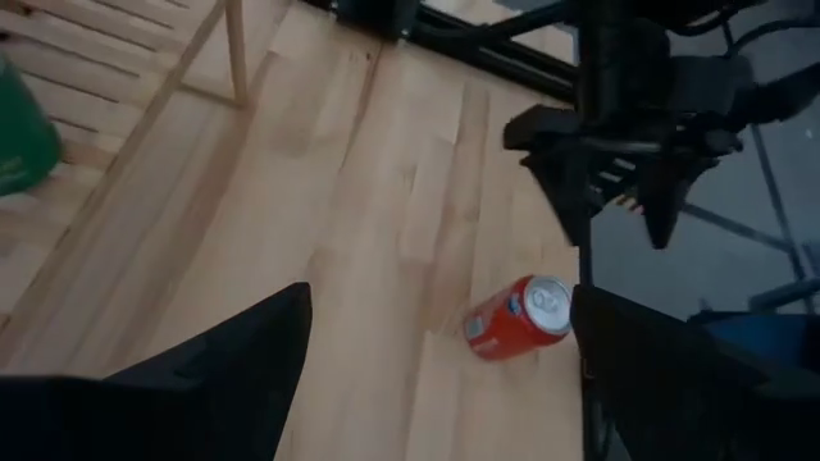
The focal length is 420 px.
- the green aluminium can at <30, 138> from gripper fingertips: 25 centimetres.
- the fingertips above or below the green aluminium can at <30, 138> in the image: Below.
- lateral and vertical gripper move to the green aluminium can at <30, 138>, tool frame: 21 centimetres left and 3 centimetres up.
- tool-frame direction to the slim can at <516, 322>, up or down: Down.
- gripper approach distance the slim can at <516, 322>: 22 centimetres.
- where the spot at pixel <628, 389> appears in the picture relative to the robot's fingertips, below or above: Below.
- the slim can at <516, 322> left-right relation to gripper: Right.
